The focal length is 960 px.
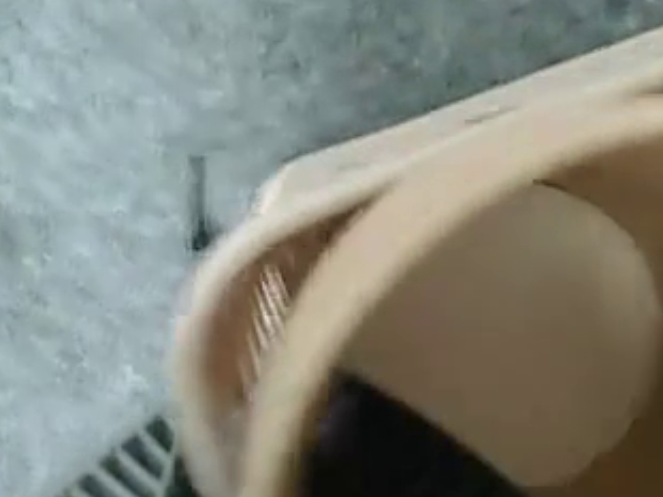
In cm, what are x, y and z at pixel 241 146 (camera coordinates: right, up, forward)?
(-2.4, 2.7, 25.3)

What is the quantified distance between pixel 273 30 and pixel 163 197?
0.053 meters

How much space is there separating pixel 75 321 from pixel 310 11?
0.103 metres

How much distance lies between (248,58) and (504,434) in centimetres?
11.5

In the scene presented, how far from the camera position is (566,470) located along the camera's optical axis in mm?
208

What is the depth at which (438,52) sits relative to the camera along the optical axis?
0.821 ft

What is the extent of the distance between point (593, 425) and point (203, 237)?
111 mm

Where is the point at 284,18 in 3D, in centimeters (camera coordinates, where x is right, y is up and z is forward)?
(-1.2, 5.9, 24.9)

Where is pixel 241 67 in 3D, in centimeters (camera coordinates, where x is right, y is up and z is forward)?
(-2.3, 4.7, 25.0)

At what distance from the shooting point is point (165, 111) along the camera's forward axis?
25.2 centimetres

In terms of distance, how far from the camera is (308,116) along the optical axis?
25.2 centimetres

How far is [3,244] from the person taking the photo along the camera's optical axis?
257 millimetres

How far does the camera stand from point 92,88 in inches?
9.90

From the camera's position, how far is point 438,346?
0.677ft

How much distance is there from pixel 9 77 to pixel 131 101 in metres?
0.032

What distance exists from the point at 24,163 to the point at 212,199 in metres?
0.050

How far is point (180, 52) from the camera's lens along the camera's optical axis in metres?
0.250

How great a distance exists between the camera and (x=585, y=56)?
0.250m
